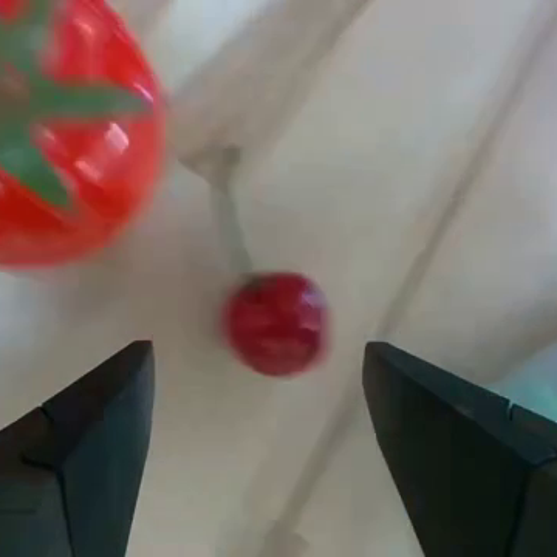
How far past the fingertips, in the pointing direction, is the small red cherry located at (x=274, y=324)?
About 21 mm

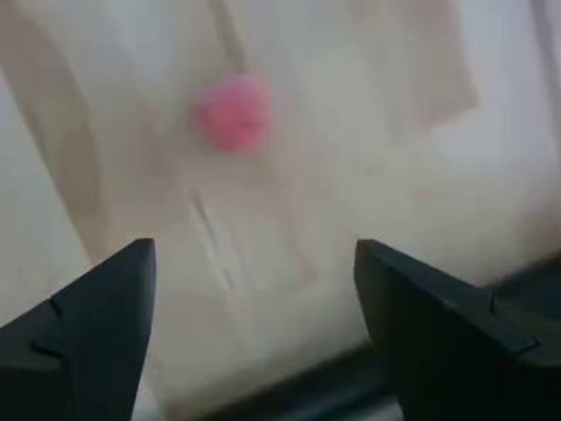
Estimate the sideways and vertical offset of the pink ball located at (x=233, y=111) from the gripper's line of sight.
Left 7 mm; up 17 mm

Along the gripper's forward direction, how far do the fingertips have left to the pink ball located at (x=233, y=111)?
About 83 mm

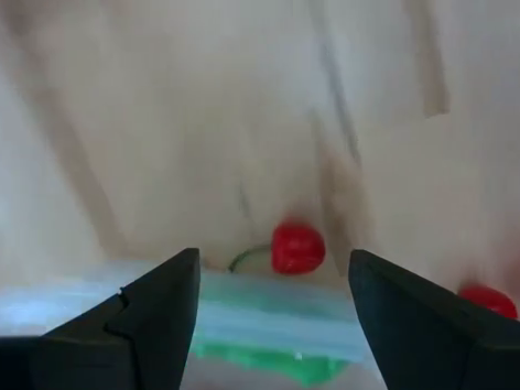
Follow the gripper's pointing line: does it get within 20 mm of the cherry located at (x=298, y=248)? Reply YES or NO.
NO

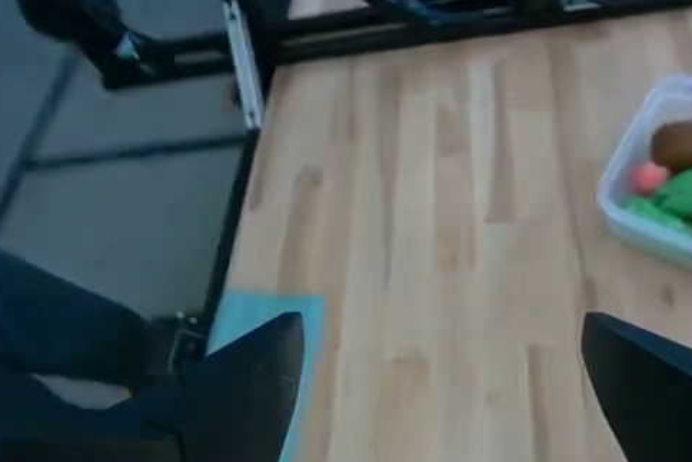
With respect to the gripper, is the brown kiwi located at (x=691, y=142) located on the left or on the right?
Right

